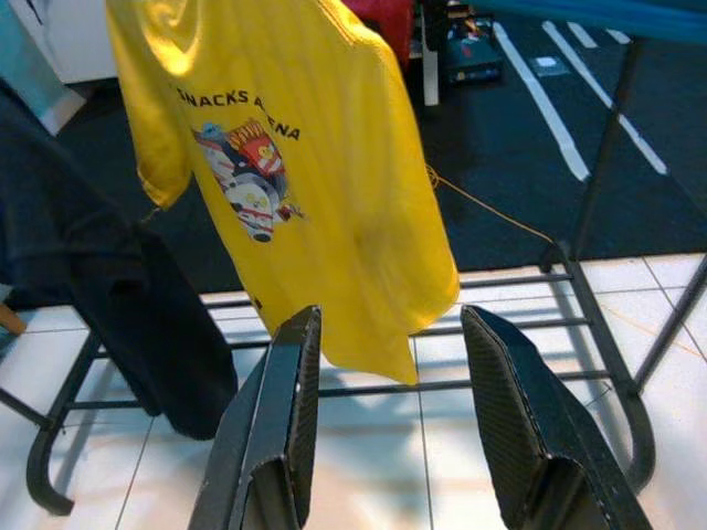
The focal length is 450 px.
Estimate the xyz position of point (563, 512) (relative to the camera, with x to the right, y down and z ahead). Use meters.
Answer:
(0.034, 0.041, 0.070)

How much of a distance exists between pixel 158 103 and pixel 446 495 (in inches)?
28.95

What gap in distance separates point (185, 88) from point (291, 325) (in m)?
0.36

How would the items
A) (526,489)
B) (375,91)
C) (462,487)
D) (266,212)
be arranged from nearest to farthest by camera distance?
(526,489) < (375,91) < (266,212) < (462,487)

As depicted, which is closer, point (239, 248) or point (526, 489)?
point (526, 489)

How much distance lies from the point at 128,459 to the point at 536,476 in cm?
100.3

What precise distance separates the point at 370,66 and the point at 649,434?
2.314 ft

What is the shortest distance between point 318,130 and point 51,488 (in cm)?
84.6

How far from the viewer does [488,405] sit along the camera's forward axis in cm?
9.0

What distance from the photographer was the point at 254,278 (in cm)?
60.8

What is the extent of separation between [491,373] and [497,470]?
0.02 metres

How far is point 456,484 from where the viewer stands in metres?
0.76

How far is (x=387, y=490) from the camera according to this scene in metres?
0.76

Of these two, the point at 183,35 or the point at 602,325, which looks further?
the point at 602,325

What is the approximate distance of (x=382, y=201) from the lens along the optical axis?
31.9 cm

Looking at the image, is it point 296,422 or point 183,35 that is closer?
point 296,422

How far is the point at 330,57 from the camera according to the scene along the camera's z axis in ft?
0.95

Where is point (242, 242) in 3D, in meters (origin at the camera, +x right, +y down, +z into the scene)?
(-0.139, -0.020, 0.560)

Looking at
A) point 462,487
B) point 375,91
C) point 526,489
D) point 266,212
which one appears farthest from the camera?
point 462,487

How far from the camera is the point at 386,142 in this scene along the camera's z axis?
287mm

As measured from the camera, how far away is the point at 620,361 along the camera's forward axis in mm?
741

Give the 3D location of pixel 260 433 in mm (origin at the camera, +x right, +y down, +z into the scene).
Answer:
(-15, 29, 72)

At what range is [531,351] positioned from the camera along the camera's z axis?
0.287ft
